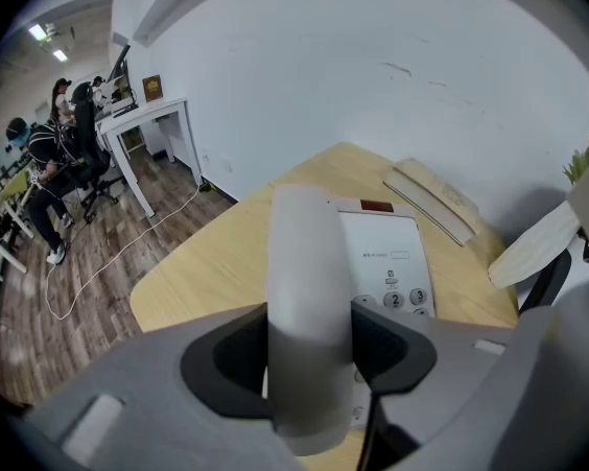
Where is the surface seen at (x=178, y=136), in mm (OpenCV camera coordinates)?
(-1071, -872, 1109)

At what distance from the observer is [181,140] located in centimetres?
111.9

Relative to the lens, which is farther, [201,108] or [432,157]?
[201,108]

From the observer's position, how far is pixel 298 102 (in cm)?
44.8

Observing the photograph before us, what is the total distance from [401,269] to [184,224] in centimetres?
145.9

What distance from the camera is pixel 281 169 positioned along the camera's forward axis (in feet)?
2.338

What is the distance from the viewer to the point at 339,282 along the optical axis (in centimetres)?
8.6

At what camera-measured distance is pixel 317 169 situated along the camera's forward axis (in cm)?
33.4

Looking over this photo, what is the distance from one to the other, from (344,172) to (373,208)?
21.2 cm

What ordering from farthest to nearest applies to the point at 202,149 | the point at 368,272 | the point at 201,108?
the point at 202,149, the point at 201,108, the point at 368,272

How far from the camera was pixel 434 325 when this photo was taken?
0.047 metres

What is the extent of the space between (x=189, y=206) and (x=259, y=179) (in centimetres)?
85.0

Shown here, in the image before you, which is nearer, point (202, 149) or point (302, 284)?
point (302, 284)

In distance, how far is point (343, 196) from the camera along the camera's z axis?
28.1cm

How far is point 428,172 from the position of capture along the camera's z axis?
0.290 metres

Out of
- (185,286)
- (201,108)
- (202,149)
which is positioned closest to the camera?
(185,286)

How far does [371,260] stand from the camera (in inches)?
5.28

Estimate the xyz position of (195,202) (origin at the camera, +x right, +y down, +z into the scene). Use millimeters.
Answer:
(-898, -293, 1304)

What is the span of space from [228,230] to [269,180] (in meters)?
0.657

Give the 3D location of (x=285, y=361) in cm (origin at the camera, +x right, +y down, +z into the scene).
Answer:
(-0.6, 6.5, 7.0)

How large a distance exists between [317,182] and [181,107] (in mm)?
1271

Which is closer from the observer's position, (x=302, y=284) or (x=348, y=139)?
(x=302, y=284)

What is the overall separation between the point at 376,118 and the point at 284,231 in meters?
0.478
